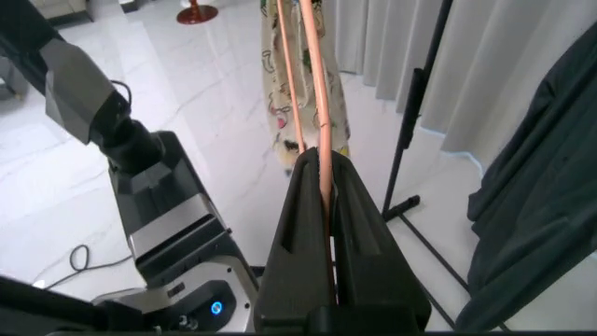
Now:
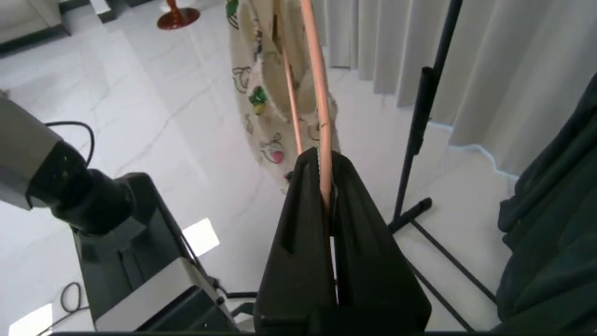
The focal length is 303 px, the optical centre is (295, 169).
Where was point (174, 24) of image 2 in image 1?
[193, 20]
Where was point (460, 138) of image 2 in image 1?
[451, 145]
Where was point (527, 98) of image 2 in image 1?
[512, 110]
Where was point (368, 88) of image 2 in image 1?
[371, 93]
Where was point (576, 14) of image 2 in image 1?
[555, 37]
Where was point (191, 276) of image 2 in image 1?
[208, 208]
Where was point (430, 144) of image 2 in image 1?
[422, 148]
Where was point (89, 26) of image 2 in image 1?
[111, 15]
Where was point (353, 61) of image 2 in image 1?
[359, 67]
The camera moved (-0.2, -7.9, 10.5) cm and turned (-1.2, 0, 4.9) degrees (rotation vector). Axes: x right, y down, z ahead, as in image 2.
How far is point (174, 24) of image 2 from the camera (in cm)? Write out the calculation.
Same point in image 1: (193, 20)
Lens distortion: small
With the camera's turn undone = (193, 20) rotated by (1.2, 0, -4.9) degrees = (179, 21)
Disparity in x = 179 − 174 = 5 px, too small to triangulate
Depth by eye ≈ 273.4 cm
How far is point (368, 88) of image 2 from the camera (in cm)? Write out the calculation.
Same point in image 1: (371, 93)
Lens distortion: small
With the camera's turn undone = (371, 93) rotated by (1.2, 0, -4.9) degrees = (364, 80)
Disparity in y = 80 − 88 = -8 px, too small to triangulate
Depth by eye ≈ 180.1 cm
